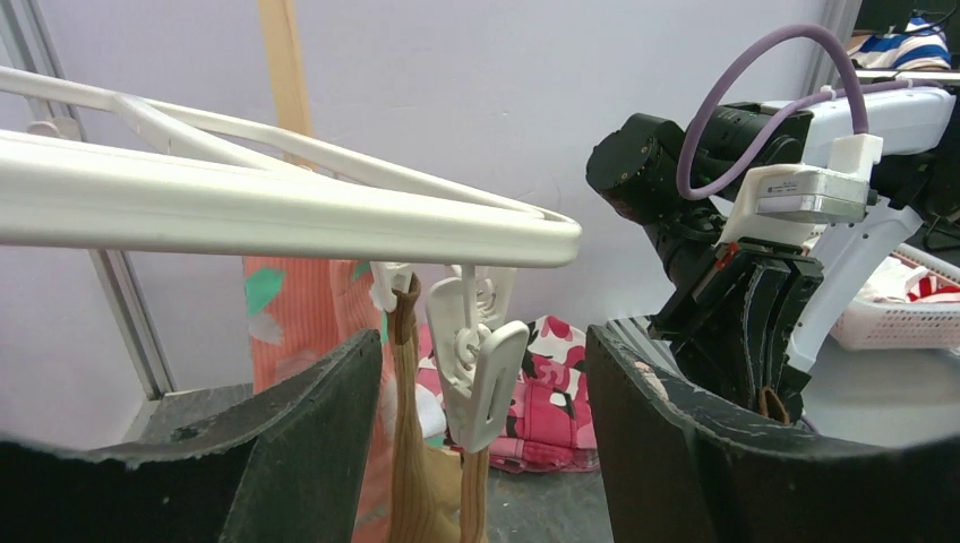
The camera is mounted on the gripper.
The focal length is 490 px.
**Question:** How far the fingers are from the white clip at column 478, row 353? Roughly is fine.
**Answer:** 2 cm

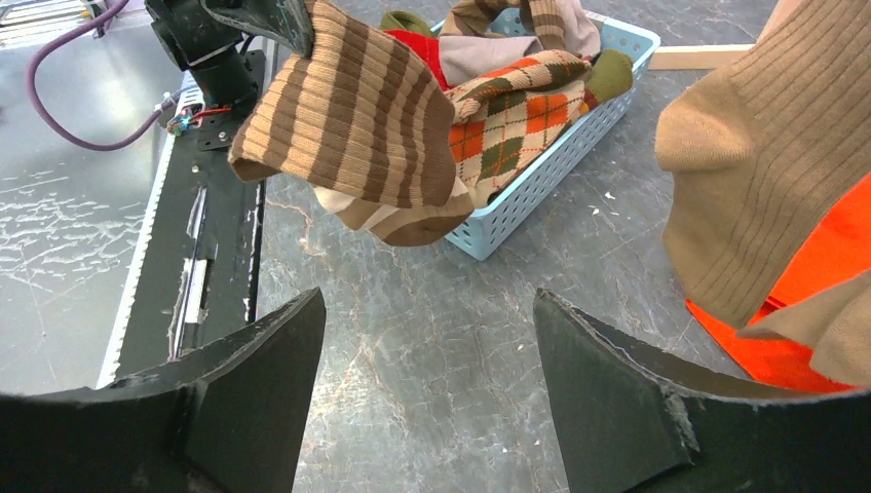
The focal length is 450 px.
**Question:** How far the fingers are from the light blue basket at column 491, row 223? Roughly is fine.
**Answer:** 22 cm

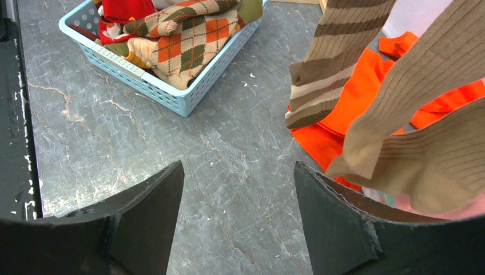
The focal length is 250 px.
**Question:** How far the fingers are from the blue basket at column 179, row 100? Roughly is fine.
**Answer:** 22 cm

